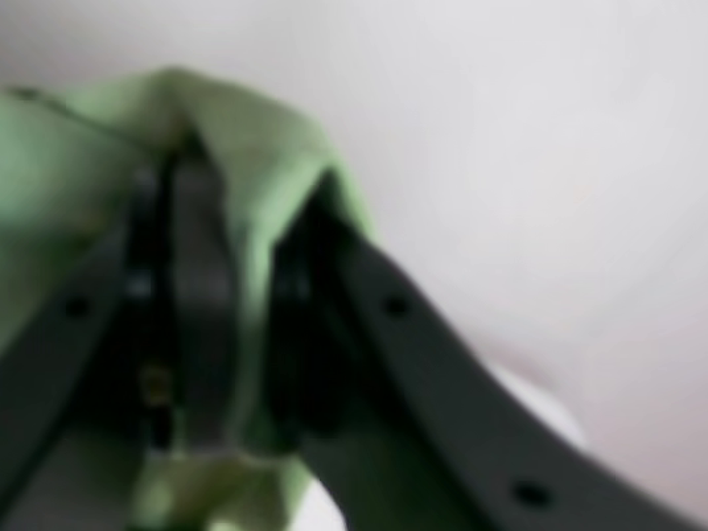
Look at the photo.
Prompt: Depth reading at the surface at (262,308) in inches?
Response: Close to 3.7 inches.

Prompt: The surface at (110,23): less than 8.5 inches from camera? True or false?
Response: false

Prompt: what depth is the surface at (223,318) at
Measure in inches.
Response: Roughly 3.6 inches from the viewpoint.

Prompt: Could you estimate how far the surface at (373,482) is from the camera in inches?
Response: Roughly 3.2 inches from the viewpoint.

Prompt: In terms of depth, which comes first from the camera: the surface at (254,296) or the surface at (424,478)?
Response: The surface at (424,478) is in front.

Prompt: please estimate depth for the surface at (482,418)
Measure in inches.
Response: 2.8 inches from the camera.

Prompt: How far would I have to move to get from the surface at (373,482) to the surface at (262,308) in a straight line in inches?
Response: The distance is about 1.0 inches.

